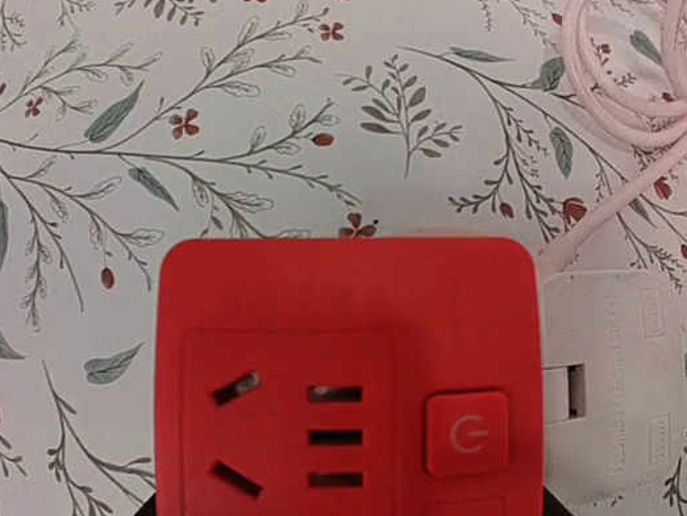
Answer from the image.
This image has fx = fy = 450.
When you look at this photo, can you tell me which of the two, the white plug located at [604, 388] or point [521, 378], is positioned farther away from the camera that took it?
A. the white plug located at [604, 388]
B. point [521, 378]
A
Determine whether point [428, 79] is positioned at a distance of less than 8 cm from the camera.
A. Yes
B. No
B
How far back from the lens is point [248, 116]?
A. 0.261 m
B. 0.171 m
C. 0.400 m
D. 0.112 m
B
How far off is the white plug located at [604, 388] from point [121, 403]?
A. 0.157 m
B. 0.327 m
A
